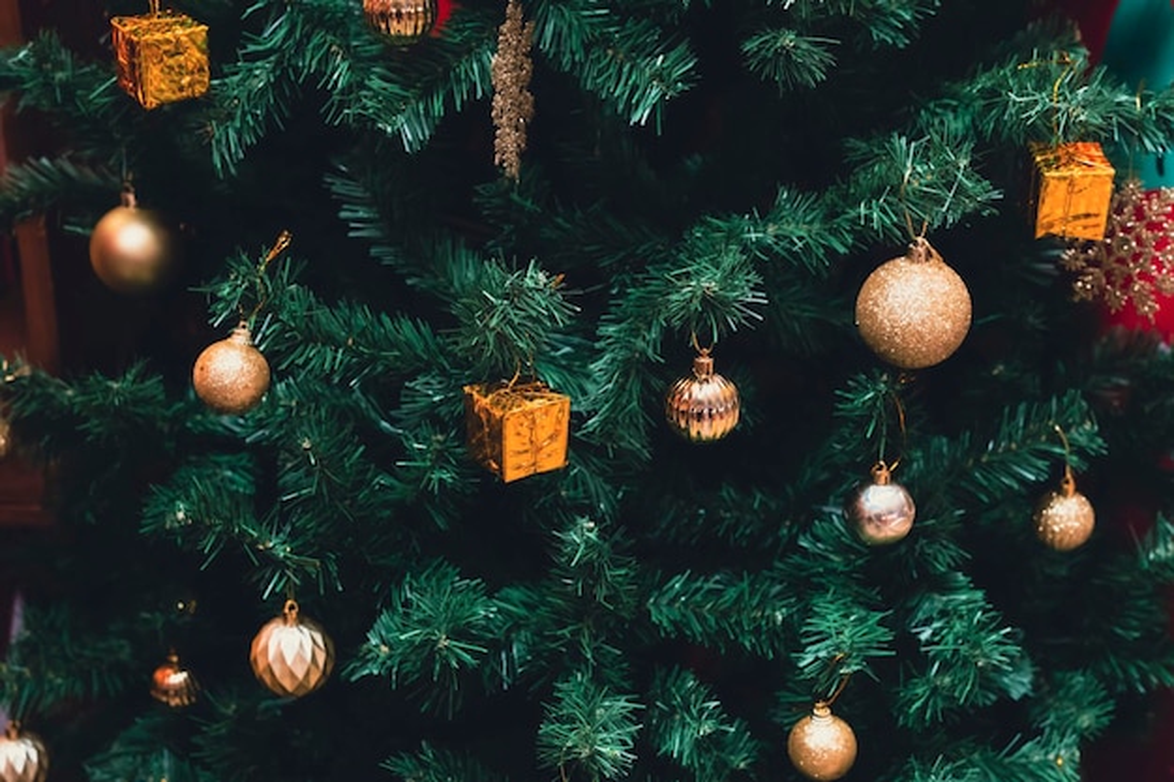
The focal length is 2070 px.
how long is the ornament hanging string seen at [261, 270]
That's around 5.6 centimeters.
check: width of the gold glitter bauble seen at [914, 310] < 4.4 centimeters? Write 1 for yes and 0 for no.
0
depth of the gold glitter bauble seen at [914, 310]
Its depth is about 108.2 centimeters.
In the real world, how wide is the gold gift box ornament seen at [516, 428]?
Looks like 5.2 centimeters.
